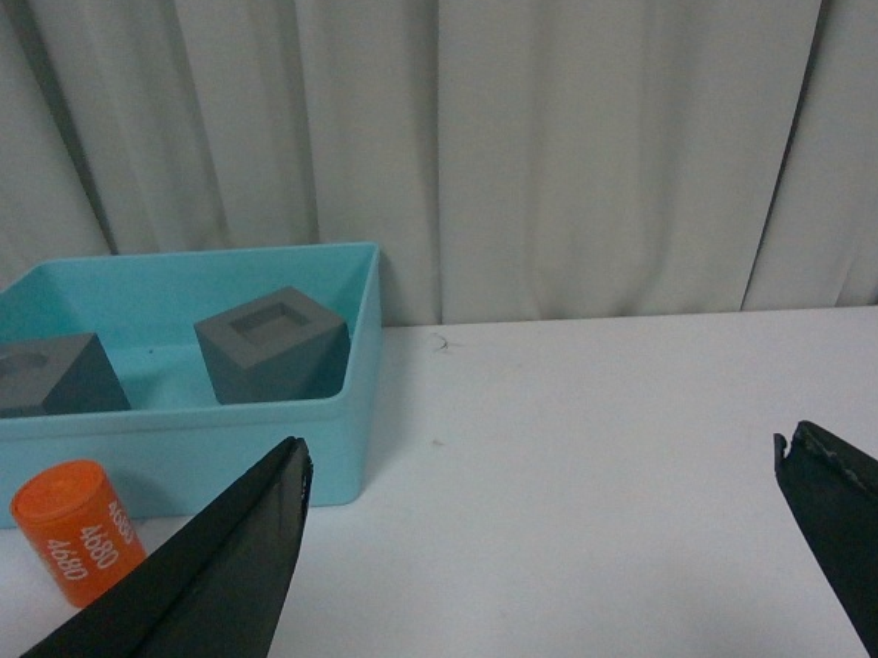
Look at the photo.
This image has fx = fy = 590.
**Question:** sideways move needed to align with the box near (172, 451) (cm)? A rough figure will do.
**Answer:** For the box near (172, 451): 20 cm left.

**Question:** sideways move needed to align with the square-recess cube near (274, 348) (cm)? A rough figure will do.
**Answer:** For the square-recess cube near (274, 348): 16 cm left.

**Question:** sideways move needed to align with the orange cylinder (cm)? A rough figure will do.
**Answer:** For the orange cylinder: 23 cm left.

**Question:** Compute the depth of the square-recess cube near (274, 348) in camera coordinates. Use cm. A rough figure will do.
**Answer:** Approximately 44 cm.

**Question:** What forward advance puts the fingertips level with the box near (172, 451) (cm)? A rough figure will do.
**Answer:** Around 20 cm forward.

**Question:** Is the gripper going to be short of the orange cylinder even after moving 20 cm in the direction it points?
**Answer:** No.

